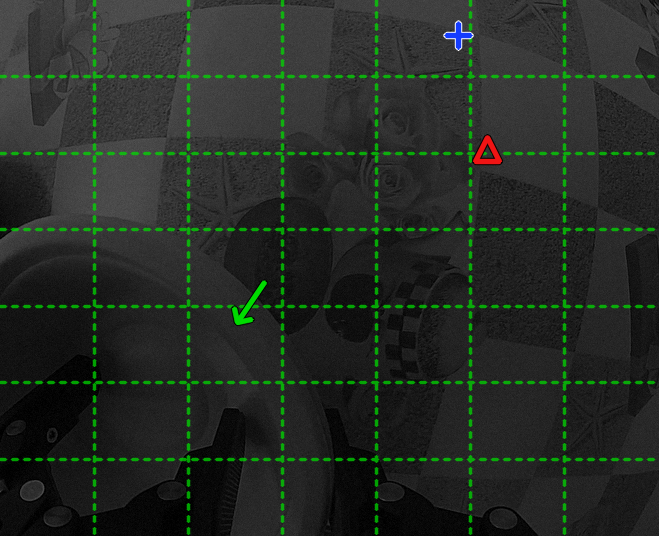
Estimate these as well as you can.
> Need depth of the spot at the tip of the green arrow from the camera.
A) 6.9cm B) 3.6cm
A) 6.9cm
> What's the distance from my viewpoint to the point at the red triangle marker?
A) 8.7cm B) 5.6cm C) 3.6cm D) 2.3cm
A) 8.7cm
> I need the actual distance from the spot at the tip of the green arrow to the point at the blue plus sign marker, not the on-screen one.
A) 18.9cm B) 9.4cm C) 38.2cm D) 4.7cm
B) 9.4cm
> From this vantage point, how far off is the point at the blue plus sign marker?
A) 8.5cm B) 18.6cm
A) 8.5cm
